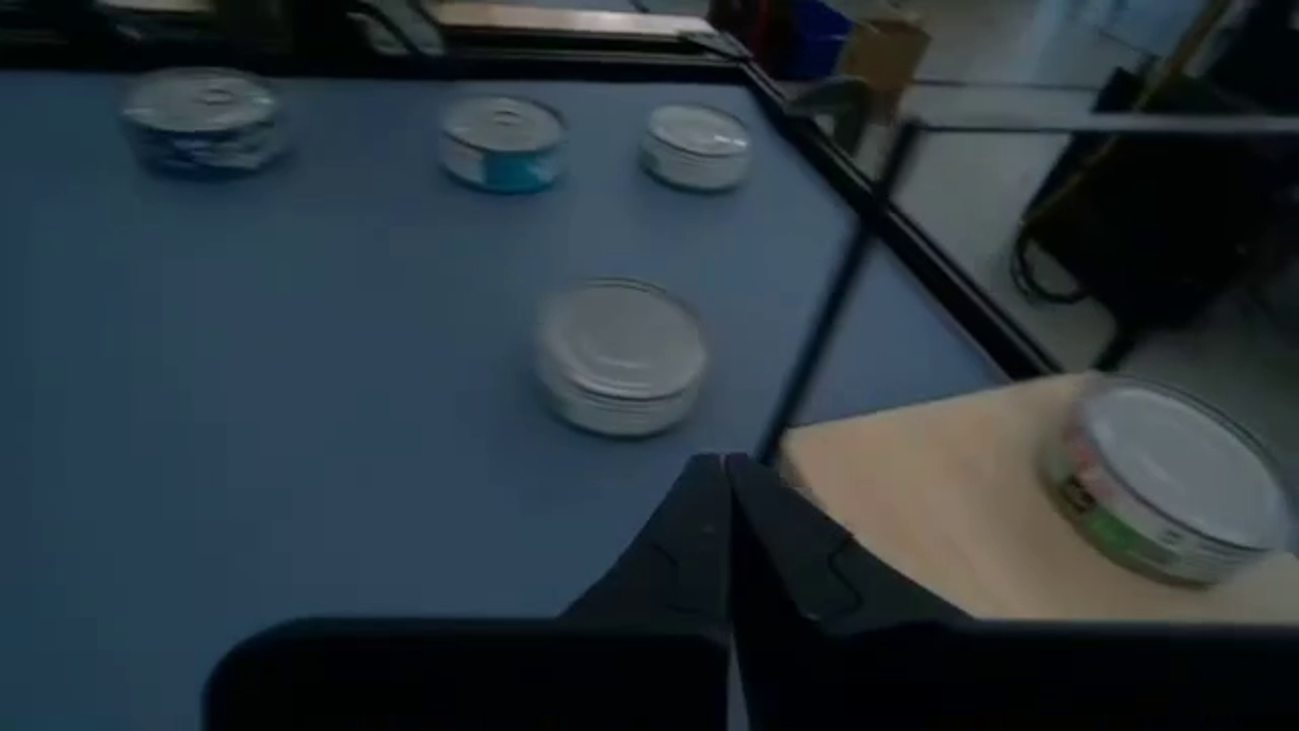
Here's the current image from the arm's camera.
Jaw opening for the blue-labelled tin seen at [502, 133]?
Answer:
3 in
